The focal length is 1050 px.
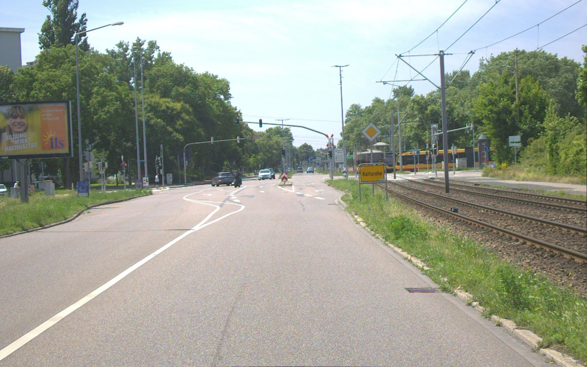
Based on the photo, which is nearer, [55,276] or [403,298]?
[403,298]

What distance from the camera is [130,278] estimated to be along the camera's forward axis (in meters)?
14.9

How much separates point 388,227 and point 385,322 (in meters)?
14.2

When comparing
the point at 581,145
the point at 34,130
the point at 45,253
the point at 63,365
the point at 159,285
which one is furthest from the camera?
the point at 581,145

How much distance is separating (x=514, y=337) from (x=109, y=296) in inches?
210

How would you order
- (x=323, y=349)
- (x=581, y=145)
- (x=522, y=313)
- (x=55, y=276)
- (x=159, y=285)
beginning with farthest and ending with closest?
(x=581, y=145), (x=55, y=276), (x=159, y=285), (x=522, y=313), (x=323, y=349)

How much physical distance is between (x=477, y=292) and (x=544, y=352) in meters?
4.09

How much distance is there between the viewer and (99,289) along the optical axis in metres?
13.7

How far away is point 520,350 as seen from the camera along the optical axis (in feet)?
29.8

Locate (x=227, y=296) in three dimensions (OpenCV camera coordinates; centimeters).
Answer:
(-79, 143, 1294)

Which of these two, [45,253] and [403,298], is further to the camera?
[45,253]

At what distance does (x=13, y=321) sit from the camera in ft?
35.6

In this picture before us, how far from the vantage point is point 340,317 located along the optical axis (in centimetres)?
1108

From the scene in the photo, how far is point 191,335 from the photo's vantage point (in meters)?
9.83

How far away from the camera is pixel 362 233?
25115 millimetres

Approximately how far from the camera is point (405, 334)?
9.97 metres

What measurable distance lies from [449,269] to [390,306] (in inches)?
130

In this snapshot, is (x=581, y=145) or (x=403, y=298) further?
(x=581, y=145)

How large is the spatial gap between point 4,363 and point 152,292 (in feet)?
15.8

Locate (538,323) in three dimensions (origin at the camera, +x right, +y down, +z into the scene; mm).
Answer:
(2318, 1338, 9837)

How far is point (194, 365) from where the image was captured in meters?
8.39

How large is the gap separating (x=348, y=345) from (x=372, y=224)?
62.1 feet

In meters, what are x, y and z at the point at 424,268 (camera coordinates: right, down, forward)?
(2.08, 1.38, 16.35)
